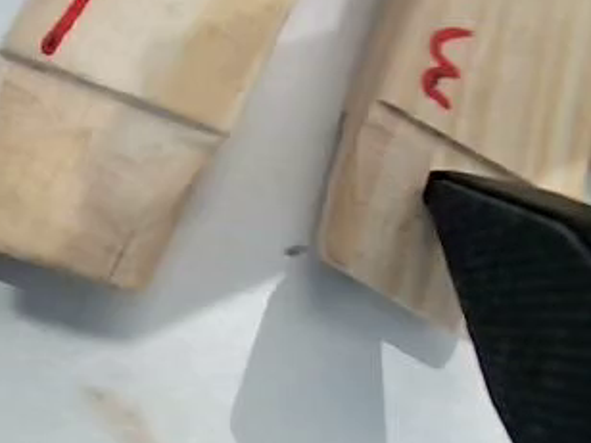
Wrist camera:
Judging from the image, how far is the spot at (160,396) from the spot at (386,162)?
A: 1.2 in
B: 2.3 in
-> B: 2.3 in
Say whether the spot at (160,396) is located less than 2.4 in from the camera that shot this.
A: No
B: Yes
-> A: No
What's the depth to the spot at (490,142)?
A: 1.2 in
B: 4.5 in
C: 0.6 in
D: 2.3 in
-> B: 4.5 in
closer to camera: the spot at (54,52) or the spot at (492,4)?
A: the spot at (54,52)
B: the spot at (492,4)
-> A: the spot at (54,52)
